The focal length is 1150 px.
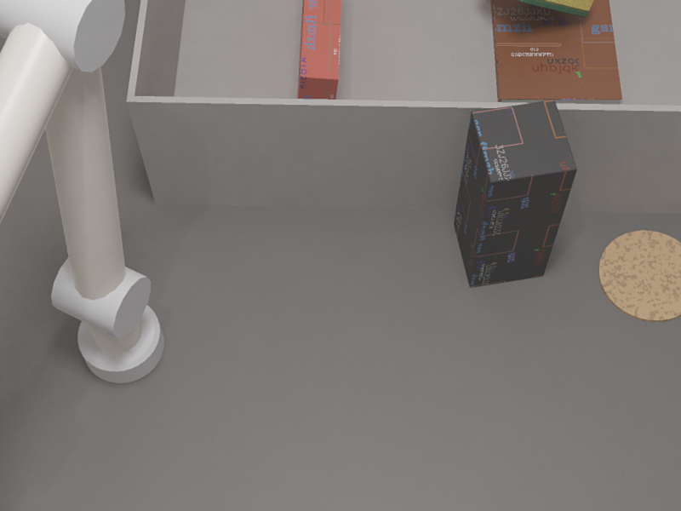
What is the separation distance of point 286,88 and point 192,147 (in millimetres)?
188

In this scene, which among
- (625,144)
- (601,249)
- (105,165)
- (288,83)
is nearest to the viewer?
(105,165)

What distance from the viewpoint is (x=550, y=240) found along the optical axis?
103.8 cm

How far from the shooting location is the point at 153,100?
995 millimetres

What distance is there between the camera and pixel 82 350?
1.03 meters

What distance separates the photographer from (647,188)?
1094 millimetres

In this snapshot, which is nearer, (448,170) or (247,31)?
(448,170)

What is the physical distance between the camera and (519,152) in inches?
37.15

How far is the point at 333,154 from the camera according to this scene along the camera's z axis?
105.8cm

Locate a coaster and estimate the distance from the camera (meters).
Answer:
(643,275), 1.096 meters

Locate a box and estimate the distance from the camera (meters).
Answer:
(512,192), 0.950 meters

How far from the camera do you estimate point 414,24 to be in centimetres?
124.7

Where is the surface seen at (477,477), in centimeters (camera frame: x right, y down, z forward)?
(12.0, 19.4, 100.7)

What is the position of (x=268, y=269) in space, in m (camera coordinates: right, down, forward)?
(-0.069, 0.014, 1.107)

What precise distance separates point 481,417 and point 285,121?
31.7 cm

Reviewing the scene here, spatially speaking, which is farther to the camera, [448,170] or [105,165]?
[448,170]

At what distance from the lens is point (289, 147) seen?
105.0 centimetres

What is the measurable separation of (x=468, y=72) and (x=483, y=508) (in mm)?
468

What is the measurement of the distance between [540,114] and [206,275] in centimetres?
35.6
